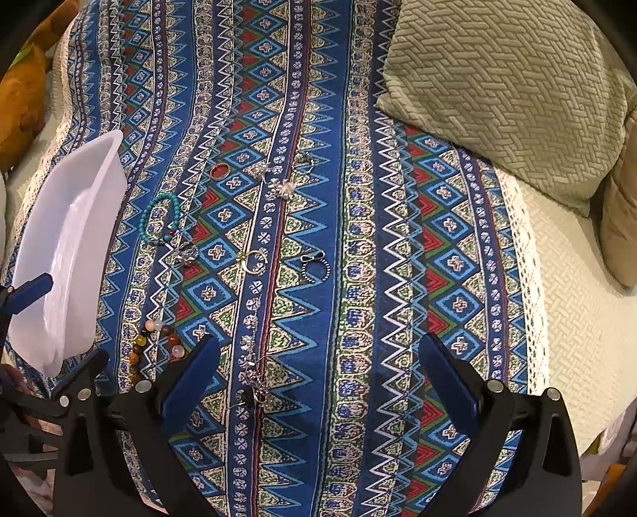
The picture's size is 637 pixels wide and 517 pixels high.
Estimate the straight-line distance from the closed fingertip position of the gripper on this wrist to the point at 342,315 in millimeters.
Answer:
56

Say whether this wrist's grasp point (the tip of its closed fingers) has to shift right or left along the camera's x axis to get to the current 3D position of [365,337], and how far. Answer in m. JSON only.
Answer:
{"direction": "right", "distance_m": 0.035}

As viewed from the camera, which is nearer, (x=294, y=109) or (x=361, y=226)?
(x=361, y=226)

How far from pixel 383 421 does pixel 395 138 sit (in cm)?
27.5

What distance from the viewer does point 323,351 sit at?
0.17 m

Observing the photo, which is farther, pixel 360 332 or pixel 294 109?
pixel 294 109

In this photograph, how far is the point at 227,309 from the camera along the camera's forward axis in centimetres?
18.6

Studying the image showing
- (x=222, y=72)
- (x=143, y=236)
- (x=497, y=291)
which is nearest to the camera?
(x=497, y=291)

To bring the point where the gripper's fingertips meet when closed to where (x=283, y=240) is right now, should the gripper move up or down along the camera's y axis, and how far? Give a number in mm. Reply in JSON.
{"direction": "up", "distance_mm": 57}

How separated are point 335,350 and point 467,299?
0.12 m

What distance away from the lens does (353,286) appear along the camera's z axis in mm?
189

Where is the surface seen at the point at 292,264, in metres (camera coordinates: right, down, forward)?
(-0.020, 0.000, 0.197)

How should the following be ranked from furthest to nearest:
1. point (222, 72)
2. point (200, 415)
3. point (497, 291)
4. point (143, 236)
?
1. point (222, 72)
2. point (143, 236)
3. point (497, 291)
4. point (200, 415)

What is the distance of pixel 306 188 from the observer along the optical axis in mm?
220

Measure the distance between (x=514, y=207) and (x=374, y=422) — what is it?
0.26 meters

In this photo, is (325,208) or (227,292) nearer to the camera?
(227,292)

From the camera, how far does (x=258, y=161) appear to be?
23.4 cm

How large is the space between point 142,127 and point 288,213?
0.29 meters

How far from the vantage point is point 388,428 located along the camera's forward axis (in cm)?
14.9

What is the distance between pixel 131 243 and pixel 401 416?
1.003 ft

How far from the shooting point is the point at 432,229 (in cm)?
20.2

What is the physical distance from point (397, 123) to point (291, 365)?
28.0 centimetres

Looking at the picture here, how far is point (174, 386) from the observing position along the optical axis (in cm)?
6.7

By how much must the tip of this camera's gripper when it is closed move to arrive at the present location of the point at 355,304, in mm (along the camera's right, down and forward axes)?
(28, -6, 55)

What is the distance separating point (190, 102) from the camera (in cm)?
25.5

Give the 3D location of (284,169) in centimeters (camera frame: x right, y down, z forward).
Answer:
(-3.2, -9.4, 22.8)

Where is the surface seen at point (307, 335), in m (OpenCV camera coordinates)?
(-0.007, 0.053, 0.178)
